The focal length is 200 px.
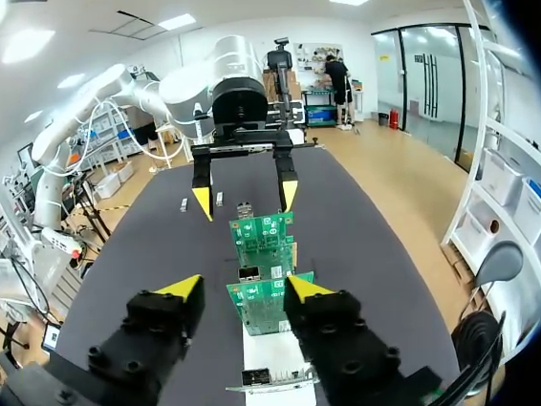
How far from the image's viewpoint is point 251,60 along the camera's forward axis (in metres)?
0.289

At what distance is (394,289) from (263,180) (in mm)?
434

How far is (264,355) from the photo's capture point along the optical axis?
0.629ft

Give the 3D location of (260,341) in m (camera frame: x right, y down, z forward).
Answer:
(-0.008, 0.173, 0.209)

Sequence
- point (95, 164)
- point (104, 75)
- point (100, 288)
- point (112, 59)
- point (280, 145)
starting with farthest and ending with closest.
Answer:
point (95, 164) > point (112, 59) > point (104, 75) > point (100, 288) > point (280, 145)

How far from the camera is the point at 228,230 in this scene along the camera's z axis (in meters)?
0.408

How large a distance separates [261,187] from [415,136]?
160.76 inches

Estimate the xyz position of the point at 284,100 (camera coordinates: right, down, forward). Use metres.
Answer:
(0.183, -1.195, 2.150)

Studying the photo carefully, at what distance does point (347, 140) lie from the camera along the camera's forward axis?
291.7 centimetres

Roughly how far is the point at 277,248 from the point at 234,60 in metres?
0.297

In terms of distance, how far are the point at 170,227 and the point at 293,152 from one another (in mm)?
485

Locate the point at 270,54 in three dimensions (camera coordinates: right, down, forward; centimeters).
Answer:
(4.0, -174.1, 190.9)

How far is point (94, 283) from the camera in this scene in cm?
28.6

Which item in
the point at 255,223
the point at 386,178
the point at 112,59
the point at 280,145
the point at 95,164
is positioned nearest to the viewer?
the point at 255,223

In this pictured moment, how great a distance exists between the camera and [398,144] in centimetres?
271.2

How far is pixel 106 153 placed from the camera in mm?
3505

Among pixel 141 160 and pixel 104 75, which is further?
pixel 141 160

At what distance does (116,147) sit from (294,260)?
4281mm

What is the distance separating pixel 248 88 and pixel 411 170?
254.6 cm

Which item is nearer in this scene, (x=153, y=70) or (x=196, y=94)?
(x=196, y=94)

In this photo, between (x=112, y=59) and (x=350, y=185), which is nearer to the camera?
(x=350, y=185)

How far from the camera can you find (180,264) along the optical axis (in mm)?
338

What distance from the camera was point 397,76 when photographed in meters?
2.976
